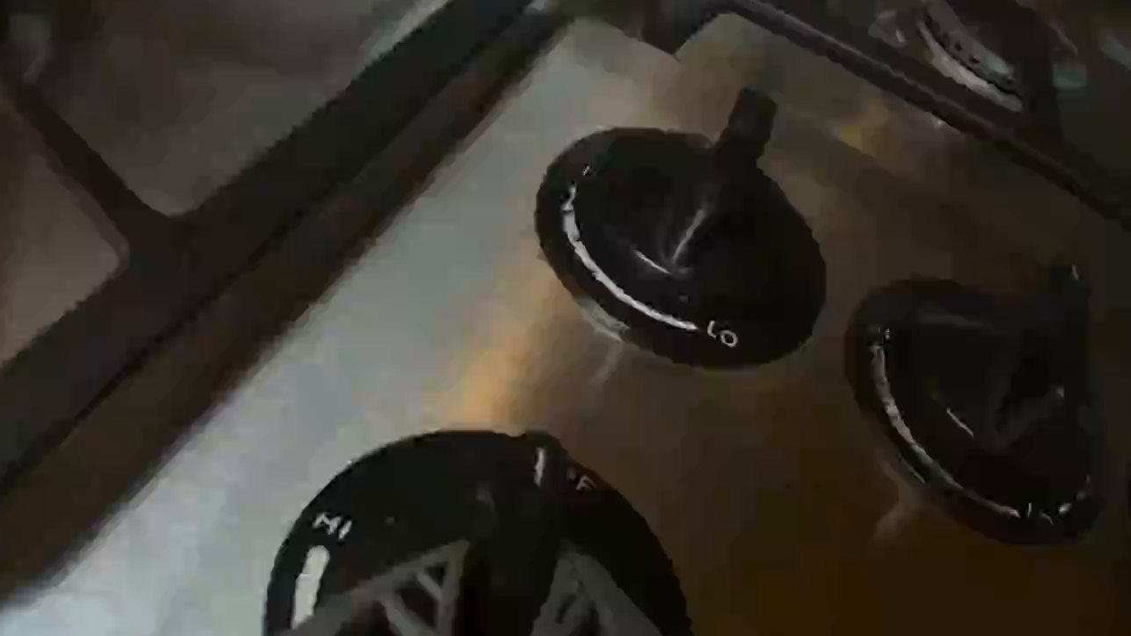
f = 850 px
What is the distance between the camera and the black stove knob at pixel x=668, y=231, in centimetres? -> About 17 cm from the camera.
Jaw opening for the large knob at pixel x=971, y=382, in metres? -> 0.04 m wide.
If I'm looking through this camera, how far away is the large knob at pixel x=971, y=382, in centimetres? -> 17 cm from the camera.
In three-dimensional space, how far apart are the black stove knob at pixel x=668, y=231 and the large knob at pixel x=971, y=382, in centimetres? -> They're about 7 cm apart.
